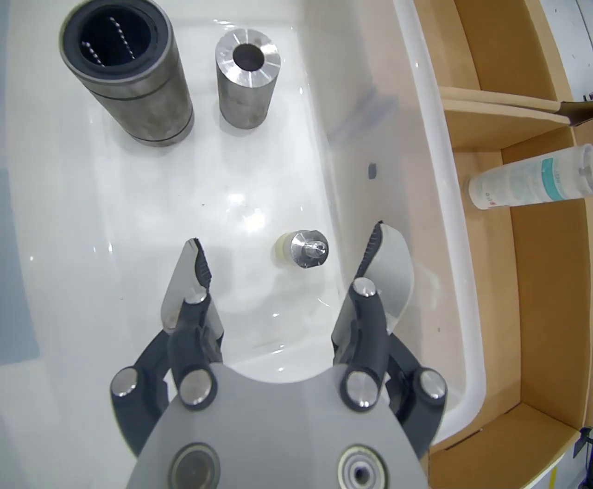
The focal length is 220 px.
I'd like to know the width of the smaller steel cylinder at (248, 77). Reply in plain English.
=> The estimated width of the smaller steel cylinder at (248, 77) is 1.5 in.
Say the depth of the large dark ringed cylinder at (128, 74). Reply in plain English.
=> In camera coordinates, the large dark ringed cylinder at (128, 74) has a depth of 3.7 in.
